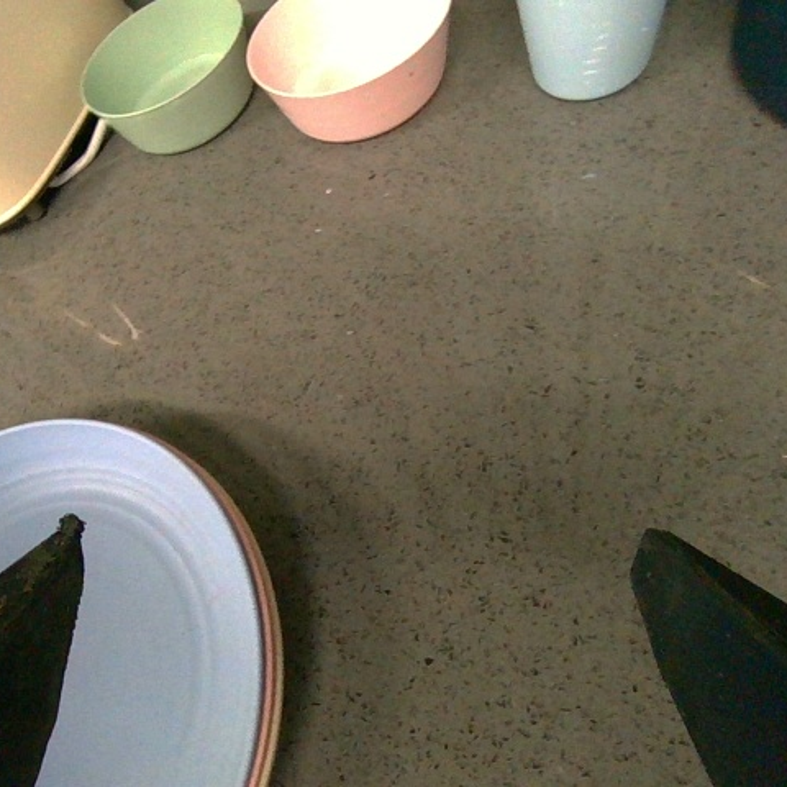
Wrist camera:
**What tool-frame translation puts the tip on the pink plate located at (x=269, y=655)? (in inches) Round it.**
left 1 inch, down 5 inches, forward 3 inches

